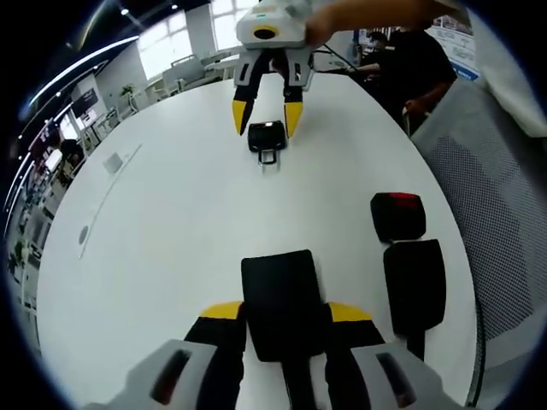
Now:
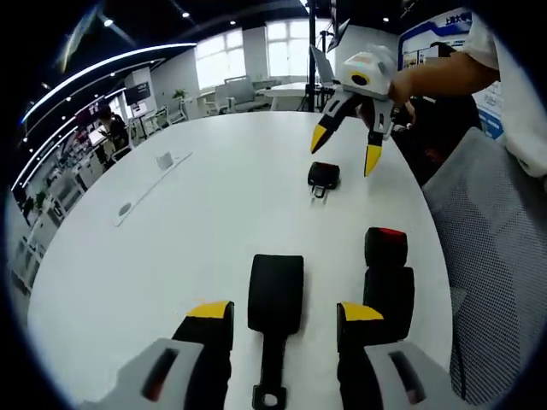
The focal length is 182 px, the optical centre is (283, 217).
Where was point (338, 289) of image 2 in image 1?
[355, 281]
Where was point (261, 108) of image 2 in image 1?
[211, 82]
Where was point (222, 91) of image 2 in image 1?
[170, 75]
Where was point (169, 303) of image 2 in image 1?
[155, 344]
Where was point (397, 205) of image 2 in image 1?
[391, 160]
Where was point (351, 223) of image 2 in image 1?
[348, 189]
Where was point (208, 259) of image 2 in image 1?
[179, 277]
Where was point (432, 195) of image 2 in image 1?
[423, 145]
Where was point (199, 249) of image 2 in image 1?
[167, 266]
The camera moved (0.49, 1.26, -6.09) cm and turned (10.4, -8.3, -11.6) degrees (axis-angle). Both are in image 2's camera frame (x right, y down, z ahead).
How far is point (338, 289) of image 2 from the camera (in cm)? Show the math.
Same point in image 1: (355, 281)
Lens distortion: too large to triangulate
Estimated depth ~ 17.6 cm
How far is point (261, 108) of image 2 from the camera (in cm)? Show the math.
Same point in image 1: (211, 82)
Lens distortion: too large to triangulate
Estimated depth ~ 266.3 cm
